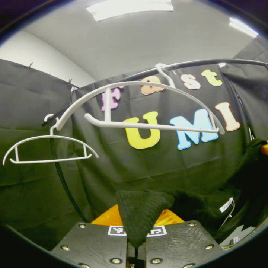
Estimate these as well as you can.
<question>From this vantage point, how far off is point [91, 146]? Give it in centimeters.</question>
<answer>Somewhere near 111.5 cm.</answer>
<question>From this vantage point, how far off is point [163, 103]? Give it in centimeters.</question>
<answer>Somewhere near 104.0 cm.</answer>
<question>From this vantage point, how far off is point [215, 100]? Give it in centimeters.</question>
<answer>Somewhere near 88.9 cm.</answer>
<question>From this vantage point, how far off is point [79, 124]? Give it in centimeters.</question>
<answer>Somewhere near 119.9 cm.</answer>
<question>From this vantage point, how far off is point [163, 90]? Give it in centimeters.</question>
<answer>Somewhere near 106.1 cm.</answer>
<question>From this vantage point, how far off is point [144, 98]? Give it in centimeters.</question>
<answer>Somewhere near 110.3 cm.</answer>
